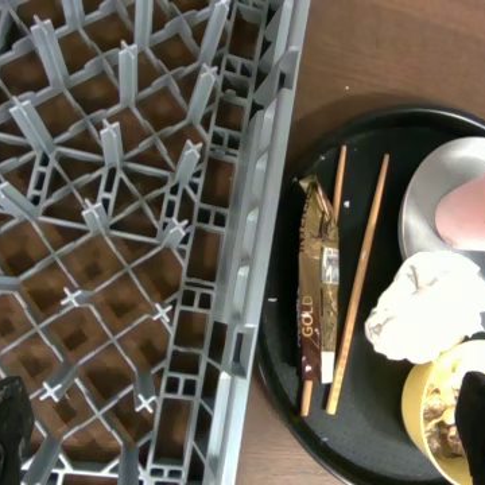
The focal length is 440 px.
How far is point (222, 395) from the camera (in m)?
0.277
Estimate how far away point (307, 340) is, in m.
0.347
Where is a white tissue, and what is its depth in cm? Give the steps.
Location: (425, 315)
Opposite edges: (391, 359), (470, 262)
Span in pixels = sqrt((470 - 391)^2 + (359 - 262)^2) = 125 px
Real span ≈ 10.6 cm
Distance = focal length * real span / span in pixels = 440 * 10.6 / 125 = 37.3 cm
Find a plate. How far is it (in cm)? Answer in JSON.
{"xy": [466, 156], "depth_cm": 41.9}
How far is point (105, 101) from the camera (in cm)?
36.0
